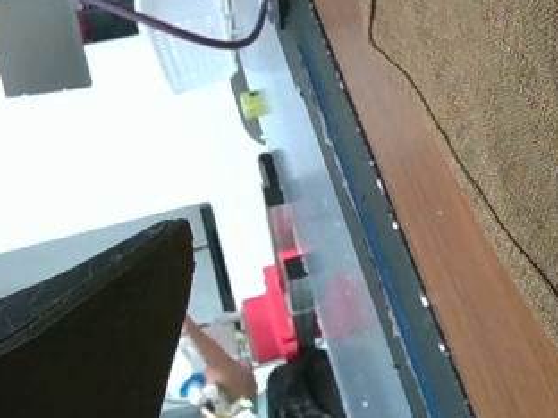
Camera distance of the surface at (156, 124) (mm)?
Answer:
2575 millimeters.
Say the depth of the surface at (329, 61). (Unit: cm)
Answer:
40.5 centimeters.
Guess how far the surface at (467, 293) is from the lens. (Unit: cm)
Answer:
25.9 centimeters.
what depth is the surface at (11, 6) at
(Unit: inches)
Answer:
49.8 inches.
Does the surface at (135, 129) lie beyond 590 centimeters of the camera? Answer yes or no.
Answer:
No.
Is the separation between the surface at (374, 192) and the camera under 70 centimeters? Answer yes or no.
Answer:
Yes.
